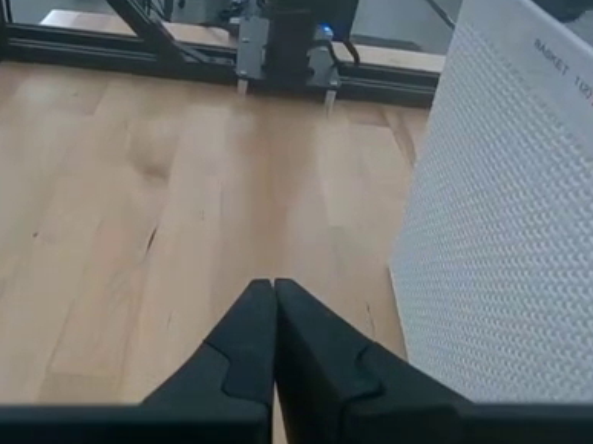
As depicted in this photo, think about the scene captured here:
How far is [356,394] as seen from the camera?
62 mm

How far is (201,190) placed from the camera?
0.434 metres

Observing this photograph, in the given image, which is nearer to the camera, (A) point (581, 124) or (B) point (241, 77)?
(A) point (581, 124)

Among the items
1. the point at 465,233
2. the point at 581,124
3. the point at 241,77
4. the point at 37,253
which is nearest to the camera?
the point at 581,124

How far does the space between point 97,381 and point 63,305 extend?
0.064 m

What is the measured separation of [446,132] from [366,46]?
45.9 centimetres

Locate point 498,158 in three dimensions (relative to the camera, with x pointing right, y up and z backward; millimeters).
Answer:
(89, 29, -236)

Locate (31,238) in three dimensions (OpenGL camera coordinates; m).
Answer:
(-0.200, -0.012, -0.350)

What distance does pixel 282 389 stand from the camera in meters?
0.093

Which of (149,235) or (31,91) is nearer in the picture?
(149,235)

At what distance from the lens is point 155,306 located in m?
0.327

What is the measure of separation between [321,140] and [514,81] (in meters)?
0.326

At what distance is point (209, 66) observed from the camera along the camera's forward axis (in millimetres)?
591

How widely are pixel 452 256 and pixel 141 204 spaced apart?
9.79 inches

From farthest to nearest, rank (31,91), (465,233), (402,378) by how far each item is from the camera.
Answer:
(31,91) → (465,233) → (402,378)

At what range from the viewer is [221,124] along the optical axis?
52.9 cm

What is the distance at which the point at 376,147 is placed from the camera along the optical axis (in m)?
0.553

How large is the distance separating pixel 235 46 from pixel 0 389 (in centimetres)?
53.4

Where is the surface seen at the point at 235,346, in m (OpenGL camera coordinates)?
(-0.009, -0.018, -0.072)

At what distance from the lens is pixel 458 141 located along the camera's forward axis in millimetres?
284

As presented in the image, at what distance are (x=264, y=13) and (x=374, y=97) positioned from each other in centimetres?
17.2

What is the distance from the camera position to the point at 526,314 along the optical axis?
0.667 ft

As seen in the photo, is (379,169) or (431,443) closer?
(431,443)
